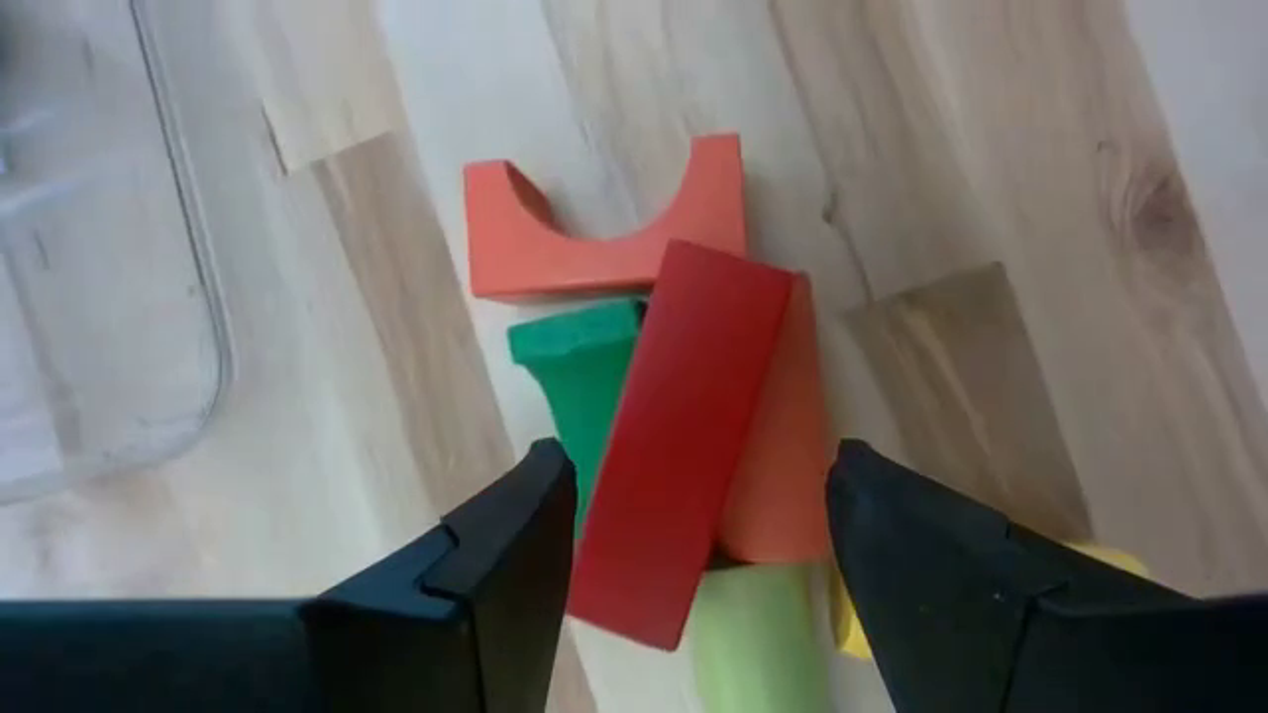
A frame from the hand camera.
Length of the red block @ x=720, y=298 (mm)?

73 millimetres

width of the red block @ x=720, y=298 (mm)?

23 millimetres

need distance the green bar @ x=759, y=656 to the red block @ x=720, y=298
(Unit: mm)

76 millimetres

